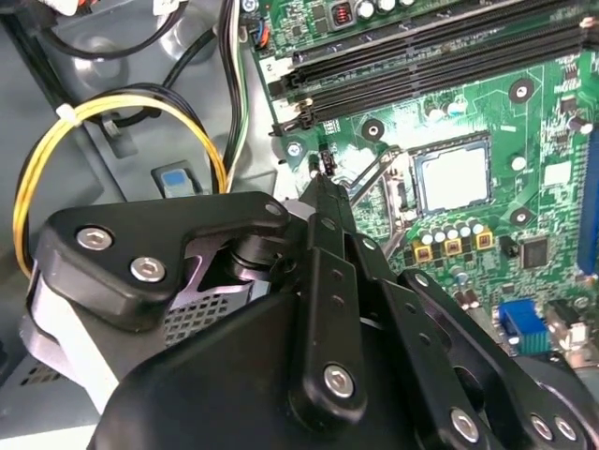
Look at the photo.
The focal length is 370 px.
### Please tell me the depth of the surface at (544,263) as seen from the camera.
It's roughly 235 mm from the lens.

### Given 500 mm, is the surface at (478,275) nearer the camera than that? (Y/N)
Y

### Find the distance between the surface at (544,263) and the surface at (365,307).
About 189 mm apart.

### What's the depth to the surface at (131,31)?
I'd estimate 186 mm.

